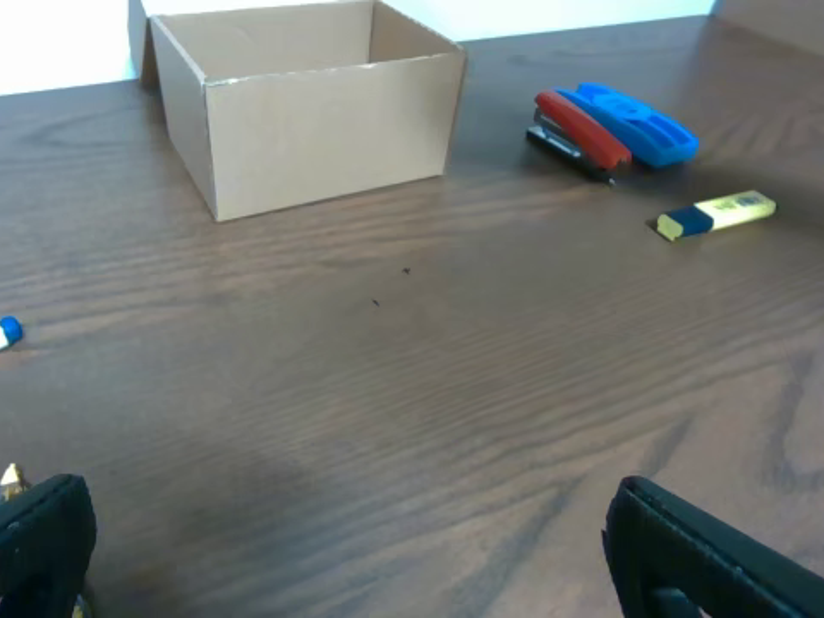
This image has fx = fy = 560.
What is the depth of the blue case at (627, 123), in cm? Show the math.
Real span ≈ 12.9 cm
Endpoints: (567, 89), (689, 159)
Span in pixels = √((689 - 567)² + (159 - 89)²) = 141 px
Depth = focal length × real span / span in pixels = 560 × 12.9 / 141 = 51.2 cm
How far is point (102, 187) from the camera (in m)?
0.411
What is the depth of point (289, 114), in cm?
35.4
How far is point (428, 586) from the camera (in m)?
0.222
